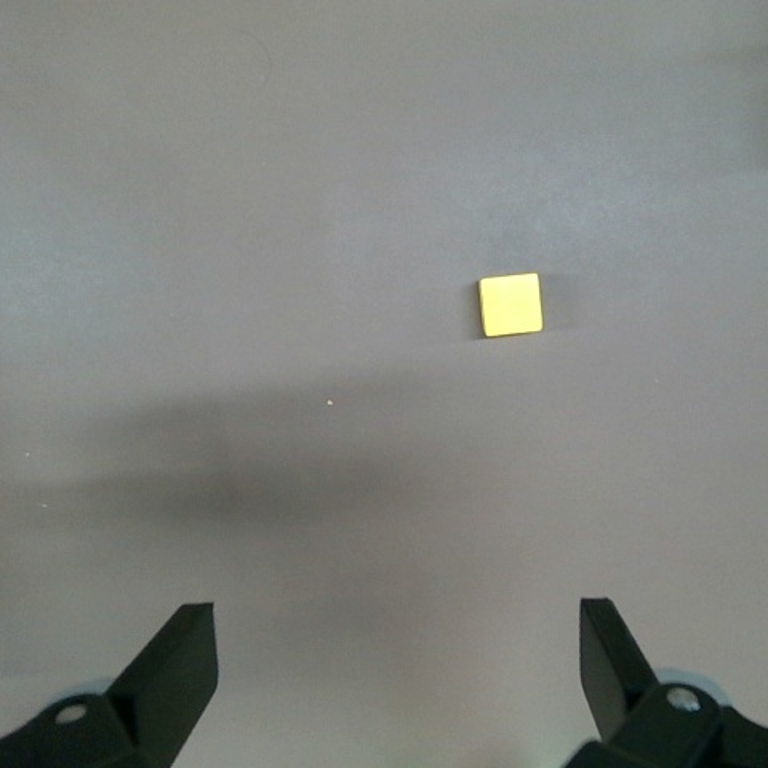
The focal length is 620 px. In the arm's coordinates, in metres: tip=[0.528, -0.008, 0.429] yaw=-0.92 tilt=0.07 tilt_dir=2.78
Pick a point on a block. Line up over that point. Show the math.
Block: at (509, 306)
Going straight down, the gripper lands at: (448, 381)
Offset right in the picture ≈ 0.055 m
Offset up in the picture ≈ 0.072 m
Picture right, in the arm's axes = (cos(yaw), sin(yaw)) = (cos(-0.92), sin(-0.92)) = (0.606, -0.796)
Picture up, in the arm's axes = (-sin(yaw), cos(yaw)) = (0.796, 0.606)
Move = offset right · picture right + offset up · picture up = 0.055 · (0.606, -0.796) + 0.072 · (0.796, 0.606) = (0.091, 0.000) m
New position = tip + move = (0.528, -0.008) + (0.091, 0.000) = (0.619, -0.008) m
Distance to move = √(0.091² + 0.000²) = 0.091 m
Already lined up (within 0.02 m)? 0.091 ≥ 0.02, so no
